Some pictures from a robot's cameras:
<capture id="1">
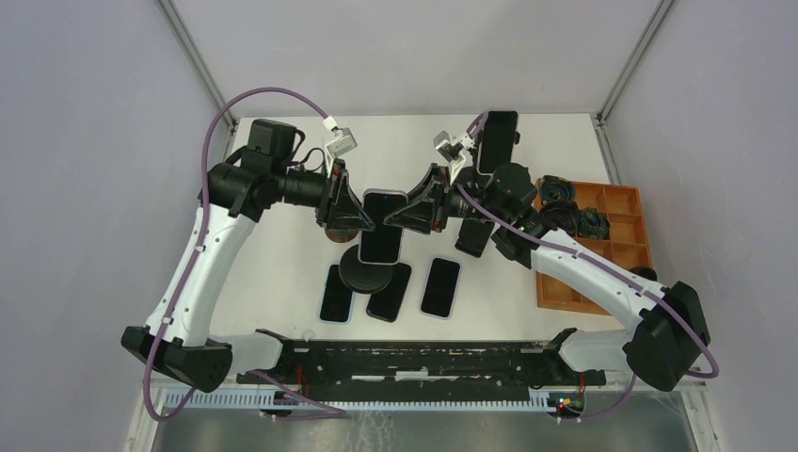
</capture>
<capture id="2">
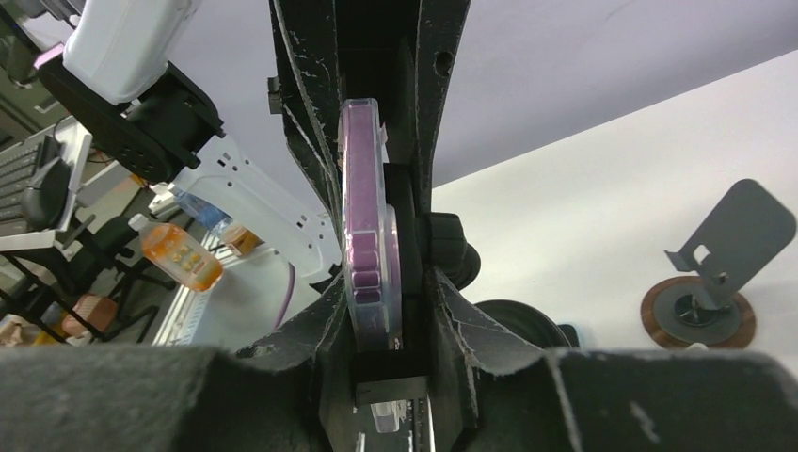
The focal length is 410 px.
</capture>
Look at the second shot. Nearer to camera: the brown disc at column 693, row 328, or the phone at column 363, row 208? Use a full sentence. Of the phone at column 363, row 208 and the brown disc at column 693, row 328, the one nearer the lens is the phone.
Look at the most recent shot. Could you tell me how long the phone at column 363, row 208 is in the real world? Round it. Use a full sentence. The length of the phone at column 363, row 208 is about 8 cm.
